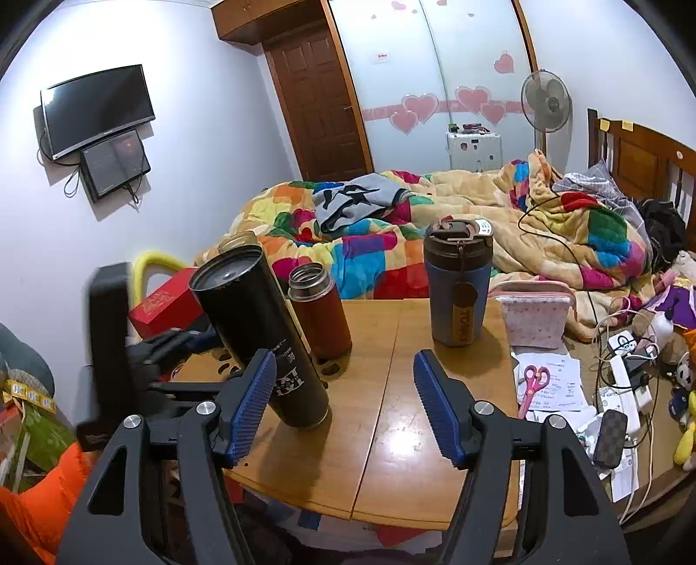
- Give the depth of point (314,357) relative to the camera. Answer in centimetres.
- 38.3 centimetres
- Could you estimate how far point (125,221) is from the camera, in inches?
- 42.8 inches
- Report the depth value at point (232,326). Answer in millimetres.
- 185 millimetres
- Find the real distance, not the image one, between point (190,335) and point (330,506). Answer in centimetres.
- 21.7 centimetres
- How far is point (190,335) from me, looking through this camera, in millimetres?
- 219 millimetres
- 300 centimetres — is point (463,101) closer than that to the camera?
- yes
